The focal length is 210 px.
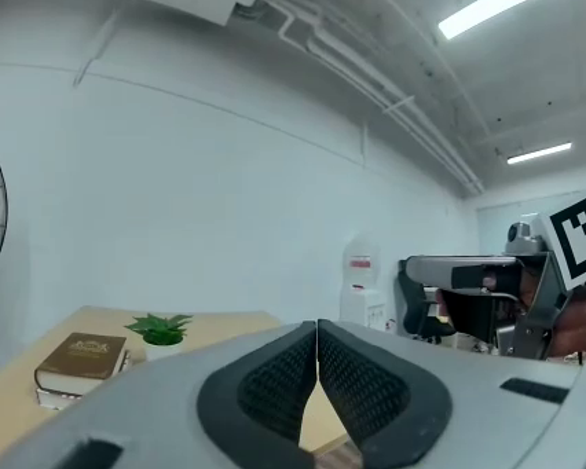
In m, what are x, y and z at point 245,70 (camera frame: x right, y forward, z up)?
(-0.428, 1.458, 1.384)

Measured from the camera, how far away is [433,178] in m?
3.107

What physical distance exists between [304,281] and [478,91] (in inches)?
149.95

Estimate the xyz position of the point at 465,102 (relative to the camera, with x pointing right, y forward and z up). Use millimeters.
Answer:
(2854, 2394, 2169)

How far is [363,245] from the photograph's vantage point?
1705 millimetres

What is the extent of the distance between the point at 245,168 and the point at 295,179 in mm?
410

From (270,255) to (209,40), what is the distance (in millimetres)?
1878

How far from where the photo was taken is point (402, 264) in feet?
7.340

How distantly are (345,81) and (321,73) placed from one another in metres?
0.408

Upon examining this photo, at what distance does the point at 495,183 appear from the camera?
3.346 metres

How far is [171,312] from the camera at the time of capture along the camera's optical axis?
1047 millimetres

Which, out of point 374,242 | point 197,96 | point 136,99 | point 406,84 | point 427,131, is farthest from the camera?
point 427,131

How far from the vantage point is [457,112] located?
8.801ft

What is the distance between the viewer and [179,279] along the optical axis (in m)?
1.137

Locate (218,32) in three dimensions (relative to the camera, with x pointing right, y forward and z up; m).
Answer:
(-0.710, 1.331, 1.783)

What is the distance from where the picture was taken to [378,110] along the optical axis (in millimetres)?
2425

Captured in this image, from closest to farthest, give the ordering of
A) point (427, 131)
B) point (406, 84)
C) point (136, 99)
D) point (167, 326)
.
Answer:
point (167, 326) < point (136, 99) < point (406, 84) < point (427, 131)

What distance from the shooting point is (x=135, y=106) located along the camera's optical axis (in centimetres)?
103.2

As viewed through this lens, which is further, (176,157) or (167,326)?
(176,157)

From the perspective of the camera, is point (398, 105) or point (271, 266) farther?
point (398, 105)

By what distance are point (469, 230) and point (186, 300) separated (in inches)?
209.28

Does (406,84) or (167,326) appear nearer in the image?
(167,326)

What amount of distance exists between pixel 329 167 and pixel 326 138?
30.5 centimetres
